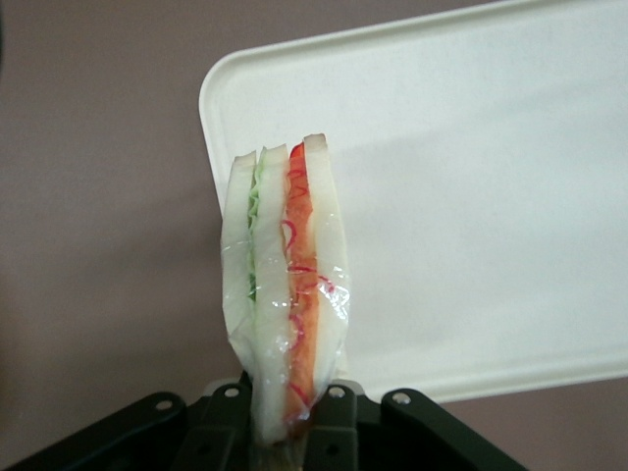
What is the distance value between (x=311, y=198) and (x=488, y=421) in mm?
256

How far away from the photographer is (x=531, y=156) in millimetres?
259

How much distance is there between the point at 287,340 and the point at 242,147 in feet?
0.56

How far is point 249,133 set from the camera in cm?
25.9

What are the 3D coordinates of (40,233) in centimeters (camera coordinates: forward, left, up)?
(27.8, 20.3, 0.6)

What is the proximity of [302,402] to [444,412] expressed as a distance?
4.1 cm

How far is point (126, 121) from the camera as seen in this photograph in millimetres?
261

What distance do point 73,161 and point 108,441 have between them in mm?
235

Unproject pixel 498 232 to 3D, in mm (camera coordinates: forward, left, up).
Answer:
(269, -129, 6)

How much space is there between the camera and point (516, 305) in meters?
0.28

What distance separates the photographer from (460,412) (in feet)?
0.98

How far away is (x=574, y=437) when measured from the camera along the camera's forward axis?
302 millimetres

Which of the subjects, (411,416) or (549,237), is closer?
(411,416)

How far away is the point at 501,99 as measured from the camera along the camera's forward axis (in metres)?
0.25

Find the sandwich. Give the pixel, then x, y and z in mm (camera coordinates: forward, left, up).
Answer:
(285,304), at (133, 11, -22)

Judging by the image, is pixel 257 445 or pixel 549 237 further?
pixel 549 237

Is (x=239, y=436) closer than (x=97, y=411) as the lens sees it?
Yes

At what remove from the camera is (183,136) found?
0.859 ft
